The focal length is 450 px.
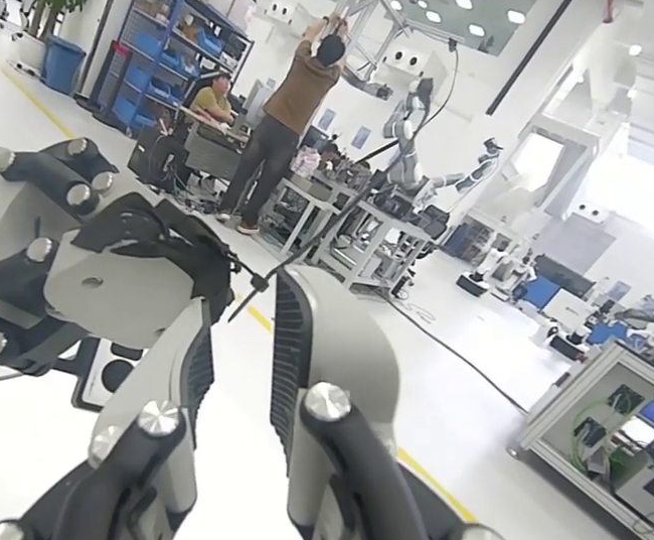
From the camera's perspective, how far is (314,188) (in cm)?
414.1

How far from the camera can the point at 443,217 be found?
471.1 centimetres

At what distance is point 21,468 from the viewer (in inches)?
14.56

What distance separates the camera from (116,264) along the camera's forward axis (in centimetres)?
11.4

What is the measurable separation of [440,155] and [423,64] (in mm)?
1600

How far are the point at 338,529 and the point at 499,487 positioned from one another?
290.7 cm

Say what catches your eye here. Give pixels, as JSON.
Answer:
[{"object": "zip tie", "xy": [261, 280]}]

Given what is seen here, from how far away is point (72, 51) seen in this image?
173.63 inches

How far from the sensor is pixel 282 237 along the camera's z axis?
14.354ft

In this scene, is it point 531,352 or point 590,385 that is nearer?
point 590,385

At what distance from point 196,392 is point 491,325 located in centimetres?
606.9

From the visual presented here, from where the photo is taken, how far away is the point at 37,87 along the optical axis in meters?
4.33

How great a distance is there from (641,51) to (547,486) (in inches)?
170.56

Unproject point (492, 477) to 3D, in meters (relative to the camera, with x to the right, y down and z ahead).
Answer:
(0.885, 1.165, 2.634)

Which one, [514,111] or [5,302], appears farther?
[514,111]

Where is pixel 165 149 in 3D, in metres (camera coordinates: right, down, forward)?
(-1.373, -0.994, 3.628)

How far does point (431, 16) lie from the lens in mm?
6259

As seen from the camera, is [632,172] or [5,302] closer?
[5,302]
